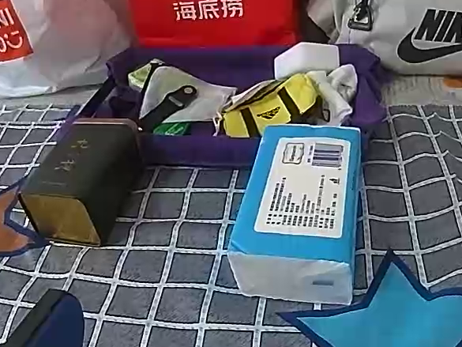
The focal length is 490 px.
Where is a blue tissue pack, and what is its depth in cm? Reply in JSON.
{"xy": [293, 240], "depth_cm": 34.4}
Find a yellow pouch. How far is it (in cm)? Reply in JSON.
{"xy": [288, 101], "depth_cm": 52.5}
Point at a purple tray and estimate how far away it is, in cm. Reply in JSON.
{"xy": [240, 66], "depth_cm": 64.8}
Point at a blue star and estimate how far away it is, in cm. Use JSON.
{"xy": [398, 344], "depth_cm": 32.4}
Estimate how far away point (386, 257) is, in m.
0.395
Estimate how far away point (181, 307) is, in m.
0.366
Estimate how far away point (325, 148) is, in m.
0.422
